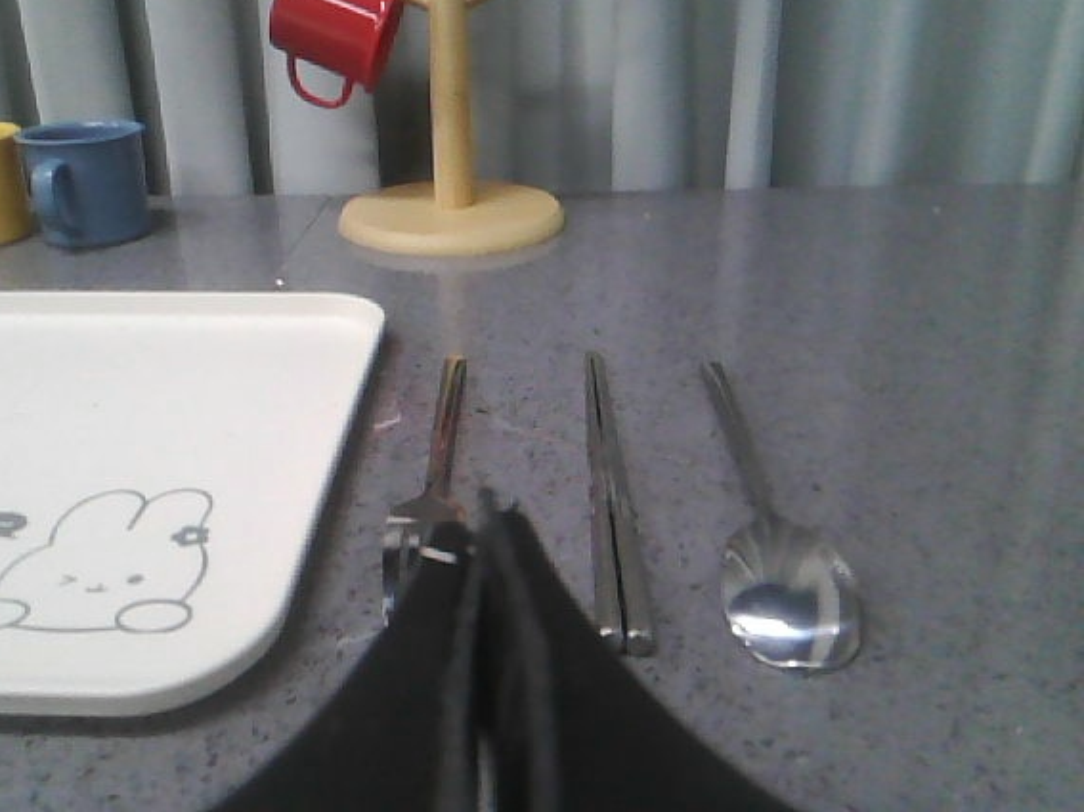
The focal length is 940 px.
If this were one lens of a stereo pair, which would show the smaller disparity between left and right images: the spoon near column 792, row 610 or the blue cup near column 83, row 163?
=> the blue cup
Is `depth(the blue cup near column 83, row 163) - depth(the fork near column 415, row 516)` negative or positive?
=> positive
Would choosing the blue cup near column 83, row 163 be an error if the request was for whichever of the blue cup near column 83, row 163 and the fork near column 415, row 516 is further left in the image?
=> no
To widen the gap between the spoon near column 792, row 610 and the fork near column 415, row 516 by moving only the spoon near column 792, row 610, should it be shoved left or right in the image?
=> right
Ranking the objects by how close they appear to the image's bottom edge, closest first, does the spoon near column 792, row 610 rank above the blue cup near column 83, row 163?
=> yes
